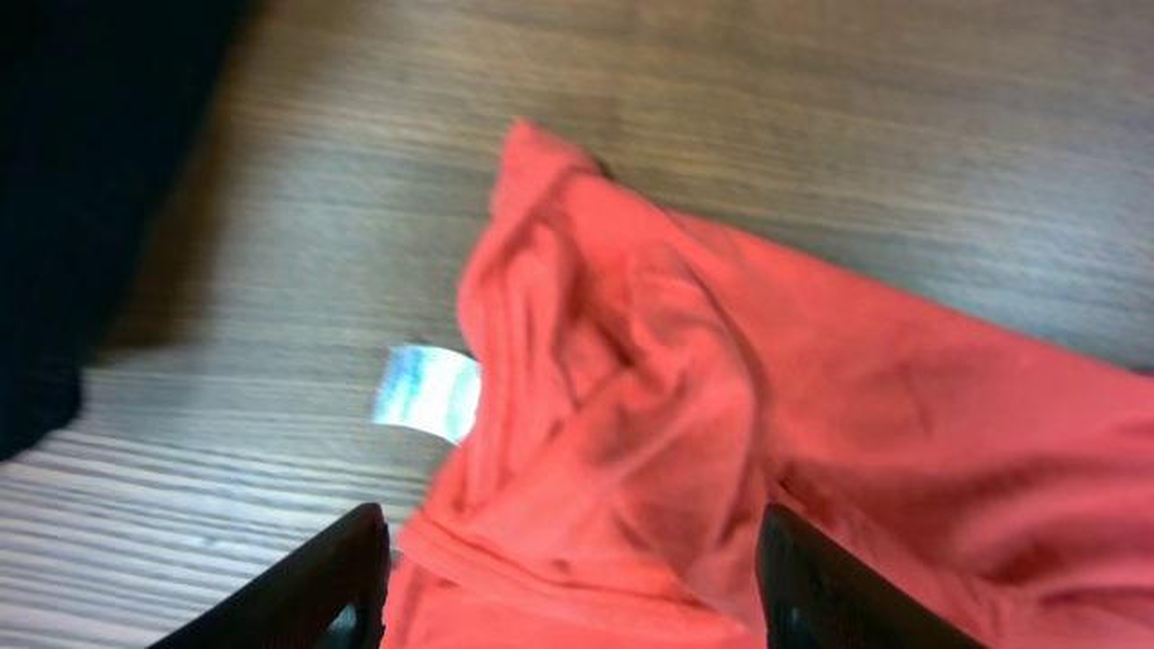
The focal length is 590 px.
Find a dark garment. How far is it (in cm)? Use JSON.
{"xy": [110, 62], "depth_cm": 17.3}
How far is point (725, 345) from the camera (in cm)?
19.4
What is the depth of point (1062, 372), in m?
0.227
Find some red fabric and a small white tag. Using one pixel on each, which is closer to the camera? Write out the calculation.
Red fabric: at (718, 379), depth ≈ 19.0 cm
Small white tag: at (430, 384), depth ≈ 22.1 cm
Compare the depths: 19.0 < 22.1
Closer to the camera: red fabric
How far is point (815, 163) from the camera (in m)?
0.215
